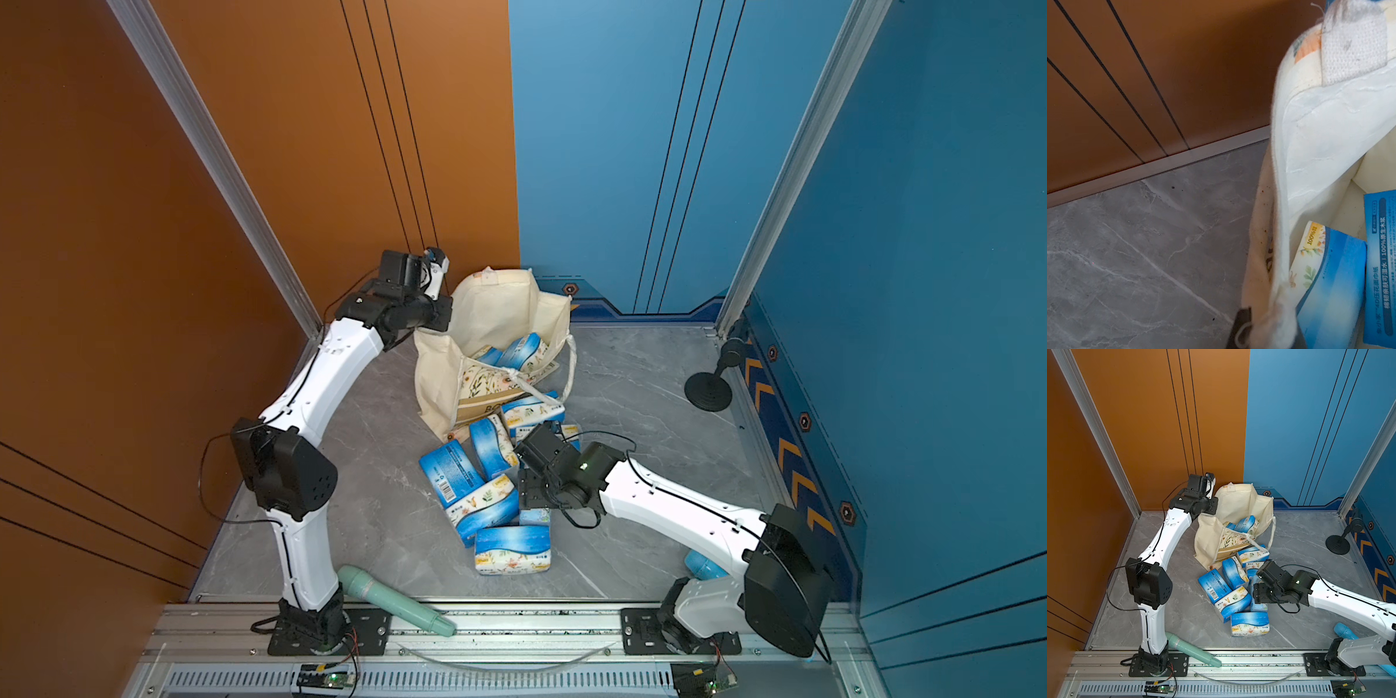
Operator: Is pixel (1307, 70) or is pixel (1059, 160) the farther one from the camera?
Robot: pixel (1059, 160)
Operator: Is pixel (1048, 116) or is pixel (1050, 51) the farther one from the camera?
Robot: pixel (1048, 116)
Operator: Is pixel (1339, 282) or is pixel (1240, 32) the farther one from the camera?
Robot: pixel (1240, 32)
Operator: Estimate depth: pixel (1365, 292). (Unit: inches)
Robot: 9.6 in
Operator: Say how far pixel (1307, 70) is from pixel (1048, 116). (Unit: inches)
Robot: 12.4 in
